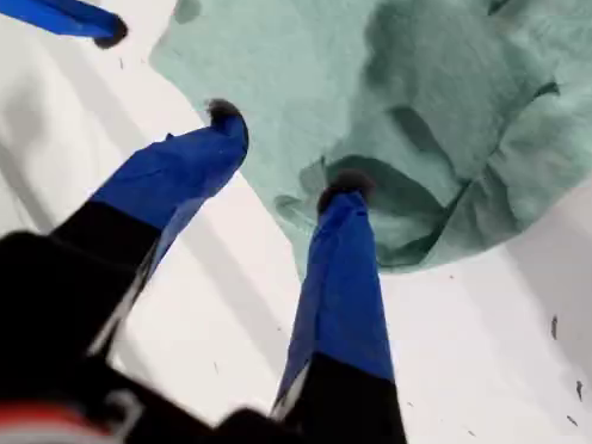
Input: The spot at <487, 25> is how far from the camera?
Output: 24.0 cm or so.
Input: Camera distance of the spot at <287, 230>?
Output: It's roughly 35.3 cm from the lens.
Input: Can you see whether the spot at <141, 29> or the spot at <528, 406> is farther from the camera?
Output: The spot at <141, 29> is farther.
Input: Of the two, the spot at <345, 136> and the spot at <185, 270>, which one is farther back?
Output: The spot at <185, 270> lies farther out.
